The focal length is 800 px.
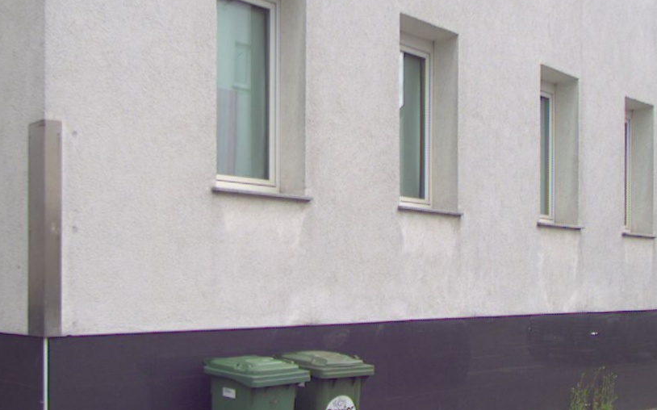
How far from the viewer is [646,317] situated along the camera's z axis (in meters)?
9.46

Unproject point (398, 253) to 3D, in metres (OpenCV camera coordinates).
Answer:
(0.53, 0.37, 6.30)

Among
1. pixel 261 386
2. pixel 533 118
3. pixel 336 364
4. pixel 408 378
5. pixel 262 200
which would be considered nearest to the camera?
pixel 261 386

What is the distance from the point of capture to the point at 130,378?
4.47m

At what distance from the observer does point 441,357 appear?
259 inches

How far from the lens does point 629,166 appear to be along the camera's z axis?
9925mm

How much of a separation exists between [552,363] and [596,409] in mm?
1077

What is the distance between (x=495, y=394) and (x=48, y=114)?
465 cm

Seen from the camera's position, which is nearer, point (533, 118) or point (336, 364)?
point (336, 364)

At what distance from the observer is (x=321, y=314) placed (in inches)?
223

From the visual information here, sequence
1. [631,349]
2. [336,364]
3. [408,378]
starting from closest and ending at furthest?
1. [336,364]
2. [408,378]
3. [631,349]

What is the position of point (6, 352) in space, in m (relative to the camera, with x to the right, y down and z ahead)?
(-1.88, 0.82, 4.47)

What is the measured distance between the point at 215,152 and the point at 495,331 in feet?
10.8

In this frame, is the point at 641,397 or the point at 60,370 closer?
the point at 60,370

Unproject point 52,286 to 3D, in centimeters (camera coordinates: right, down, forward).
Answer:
(-147, 41, 415)

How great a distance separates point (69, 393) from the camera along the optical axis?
13.7 feet

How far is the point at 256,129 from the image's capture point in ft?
18.8

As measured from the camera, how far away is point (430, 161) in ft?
23.3

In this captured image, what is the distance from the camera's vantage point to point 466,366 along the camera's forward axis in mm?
6811

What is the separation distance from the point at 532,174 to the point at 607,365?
239cm

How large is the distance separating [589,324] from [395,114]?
3549 millimetres

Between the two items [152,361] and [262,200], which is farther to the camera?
[262,200]

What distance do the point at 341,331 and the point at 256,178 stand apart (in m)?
1.23
